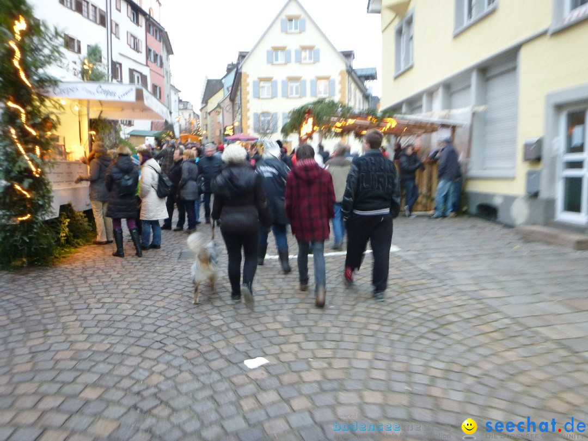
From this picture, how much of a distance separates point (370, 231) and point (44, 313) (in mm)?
3560

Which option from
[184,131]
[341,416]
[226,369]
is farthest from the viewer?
[184,131]

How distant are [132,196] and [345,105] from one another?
5713 millimetres

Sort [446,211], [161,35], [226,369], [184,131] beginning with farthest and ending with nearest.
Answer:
[184,131], [161,35], [446,211], [226,369]

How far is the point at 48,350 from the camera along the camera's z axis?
13.5ft

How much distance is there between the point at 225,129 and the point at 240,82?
33.3 ft

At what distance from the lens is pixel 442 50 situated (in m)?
13.1

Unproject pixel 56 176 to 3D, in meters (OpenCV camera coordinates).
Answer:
(-4.05, -0.76, 8.31)

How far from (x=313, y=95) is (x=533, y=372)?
4202cm

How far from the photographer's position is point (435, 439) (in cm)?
281

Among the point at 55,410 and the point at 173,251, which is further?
the point at 173,251

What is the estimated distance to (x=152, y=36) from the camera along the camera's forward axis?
4550 cm

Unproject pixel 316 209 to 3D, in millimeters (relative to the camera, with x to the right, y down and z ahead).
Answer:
(243, -117, 5367)

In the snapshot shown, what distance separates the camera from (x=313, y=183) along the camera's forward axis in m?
5.38

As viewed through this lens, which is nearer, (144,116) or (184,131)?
(144,116)

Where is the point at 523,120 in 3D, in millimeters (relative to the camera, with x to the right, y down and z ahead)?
(4424, -1926, 9375)

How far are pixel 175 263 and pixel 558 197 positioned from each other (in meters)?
6.59

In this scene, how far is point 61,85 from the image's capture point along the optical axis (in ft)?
26.5

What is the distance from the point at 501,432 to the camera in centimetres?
289

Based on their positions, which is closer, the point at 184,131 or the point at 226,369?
the point at 226,369

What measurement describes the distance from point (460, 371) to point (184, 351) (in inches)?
87.8

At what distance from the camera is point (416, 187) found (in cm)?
1201

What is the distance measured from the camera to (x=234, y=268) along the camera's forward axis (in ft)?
17.3
